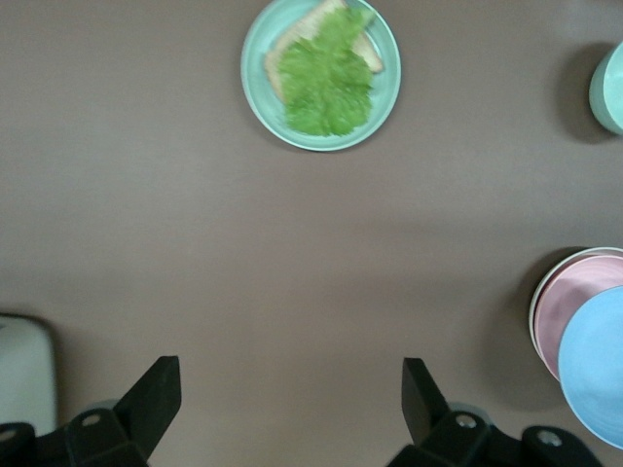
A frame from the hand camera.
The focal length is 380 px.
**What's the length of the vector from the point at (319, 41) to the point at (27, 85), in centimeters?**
37.6 cm.

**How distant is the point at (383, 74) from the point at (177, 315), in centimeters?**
42.6 cm.

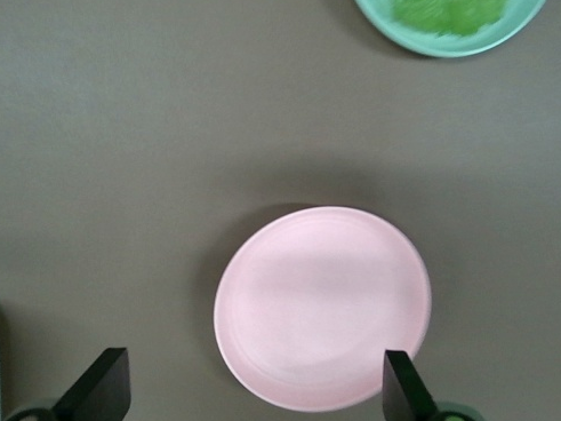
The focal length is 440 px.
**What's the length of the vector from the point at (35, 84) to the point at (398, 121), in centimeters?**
31.0 cm.

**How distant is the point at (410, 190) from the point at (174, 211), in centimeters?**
21.9 cm.

